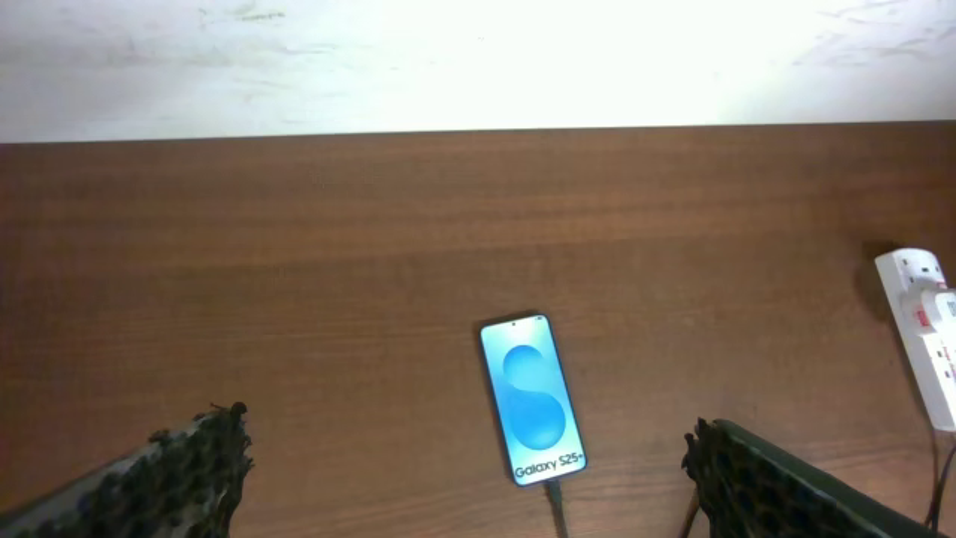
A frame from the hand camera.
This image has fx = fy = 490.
### For the phone, is its width over 3.2cm? Answer in JSON.
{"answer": true}

### How long is the phone please (cm)? Answer in JSON.
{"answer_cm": 15.6}

### What is the distance between the white plug adapter at (920,298) and the phone at (535,411), measured point to point (cm)? Answer in JSON.
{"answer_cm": 45.6}

